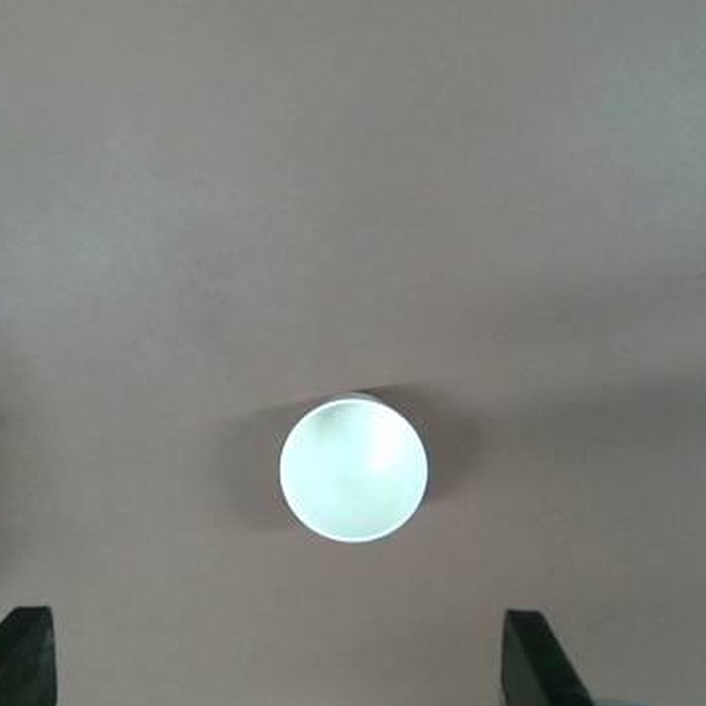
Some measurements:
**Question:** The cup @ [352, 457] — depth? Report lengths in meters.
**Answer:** 0.476 meters

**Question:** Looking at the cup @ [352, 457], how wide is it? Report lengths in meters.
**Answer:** 0.088 meters

